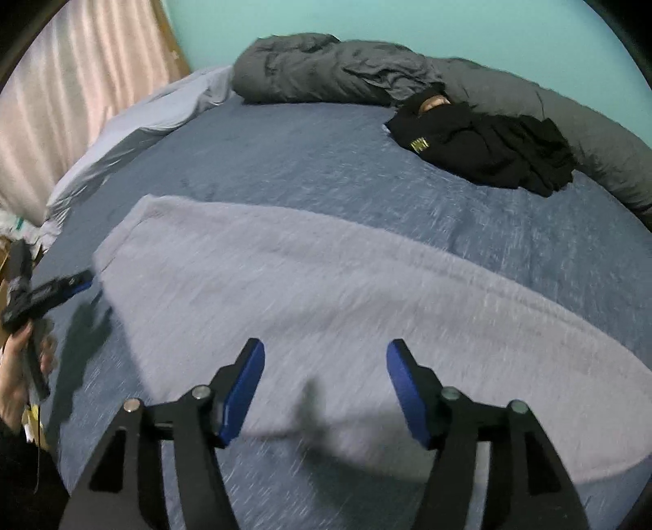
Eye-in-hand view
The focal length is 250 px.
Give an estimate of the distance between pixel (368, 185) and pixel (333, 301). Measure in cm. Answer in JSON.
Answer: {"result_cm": 20.8}
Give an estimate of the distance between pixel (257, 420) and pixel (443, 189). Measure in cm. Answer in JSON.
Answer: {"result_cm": 37.2}
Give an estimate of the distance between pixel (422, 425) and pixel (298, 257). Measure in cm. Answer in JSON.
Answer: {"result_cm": 20.1}
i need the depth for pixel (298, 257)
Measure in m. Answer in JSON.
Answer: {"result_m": 0.248}
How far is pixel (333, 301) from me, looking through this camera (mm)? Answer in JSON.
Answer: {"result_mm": 219}
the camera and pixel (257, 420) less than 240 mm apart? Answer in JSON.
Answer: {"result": true}
